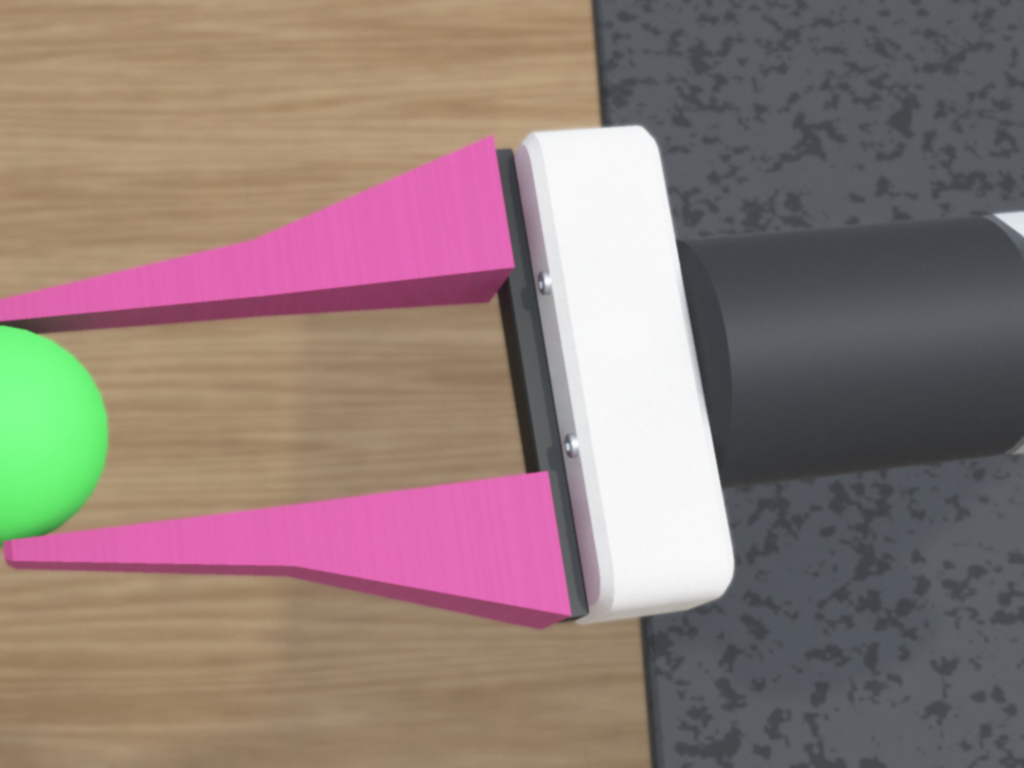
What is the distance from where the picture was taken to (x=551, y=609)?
33.3cm

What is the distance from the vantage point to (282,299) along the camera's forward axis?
0.345m

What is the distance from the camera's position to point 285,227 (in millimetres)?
345

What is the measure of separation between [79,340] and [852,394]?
121.1 cm

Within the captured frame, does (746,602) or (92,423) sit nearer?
(92,423)

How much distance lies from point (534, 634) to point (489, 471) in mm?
154

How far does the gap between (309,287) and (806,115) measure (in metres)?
0.466

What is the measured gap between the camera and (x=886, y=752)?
580 mm

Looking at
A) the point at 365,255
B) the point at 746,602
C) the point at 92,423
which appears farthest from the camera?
the point at 746,602

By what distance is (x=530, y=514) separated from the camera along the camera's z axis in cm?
33.7

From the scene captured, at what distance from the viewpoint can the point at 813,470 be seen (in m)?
0.360

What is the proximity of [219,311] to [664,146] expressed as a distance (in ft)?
1.424

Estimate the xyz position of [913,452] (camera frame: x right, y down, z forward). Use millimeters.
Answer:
(85, 15, 363)

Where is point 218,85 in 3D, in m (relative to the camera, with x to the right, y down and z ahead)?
(-0.286, -0.290, 1.662)

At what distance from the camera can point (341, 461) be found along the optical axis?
1398 mm

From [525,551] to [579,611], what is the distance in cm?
1.8

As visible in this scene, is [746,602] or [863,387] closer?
[863,387]

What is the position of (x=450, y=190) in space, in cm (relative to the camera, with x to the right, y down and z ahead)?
(-1.3, -4.0, 35.1)

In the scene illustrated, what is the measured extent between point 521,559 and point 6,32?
4.968 ft

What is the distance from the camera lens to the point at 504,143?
5.297 ft

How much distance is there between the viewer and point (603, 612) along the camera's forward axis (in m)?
0.339

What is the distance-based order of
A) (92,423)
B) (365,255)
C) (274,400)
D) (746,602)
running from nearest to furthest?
(92,423) < (365,255) < (746,602) < (274,400)

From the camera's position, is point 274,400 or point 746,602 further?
point 274,400
